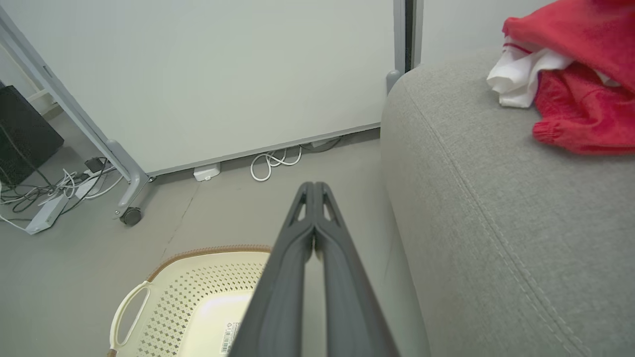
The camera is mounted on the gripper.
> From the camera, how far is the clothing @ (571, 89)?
~198 millimetres.
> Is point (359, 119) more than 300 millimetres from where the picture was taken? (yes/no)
Yes.
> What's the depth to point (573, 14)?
~201 millimetres.
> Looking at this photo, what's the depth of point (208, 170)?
~908 millimetres.
